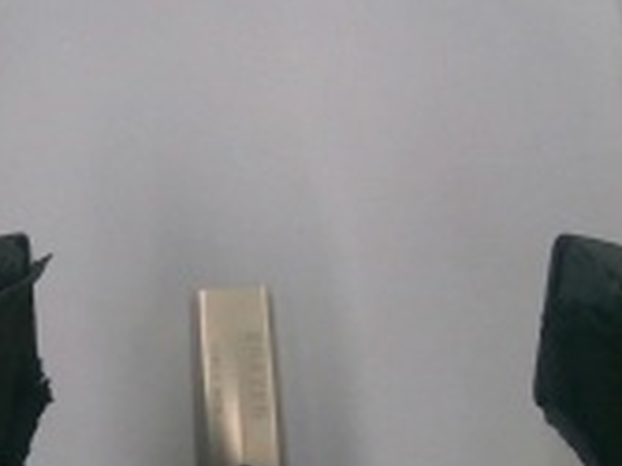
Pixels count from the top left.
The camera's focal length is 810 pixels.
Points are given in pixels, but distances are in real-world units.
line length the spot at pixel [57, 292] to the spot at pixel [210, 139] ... 4.2cm.
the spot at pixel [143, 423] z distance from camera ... 14.2cm.
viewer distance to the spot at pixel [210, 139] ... 15.9cm.
